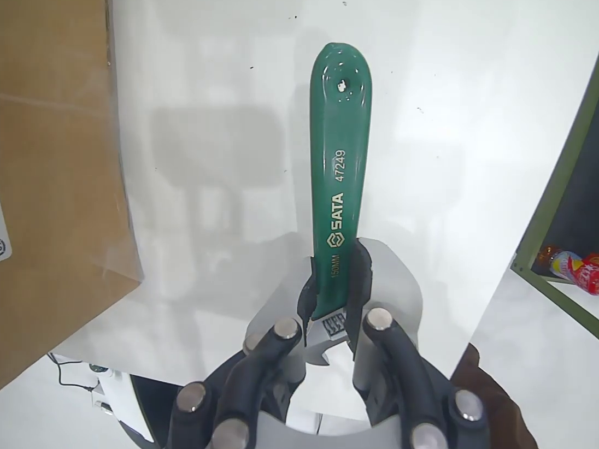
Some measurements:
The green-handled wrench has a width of 0.021 metres.
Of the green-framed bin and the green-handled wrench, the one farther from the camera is the green-framed bin.
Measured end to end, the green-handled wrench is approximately 0.111 metres.
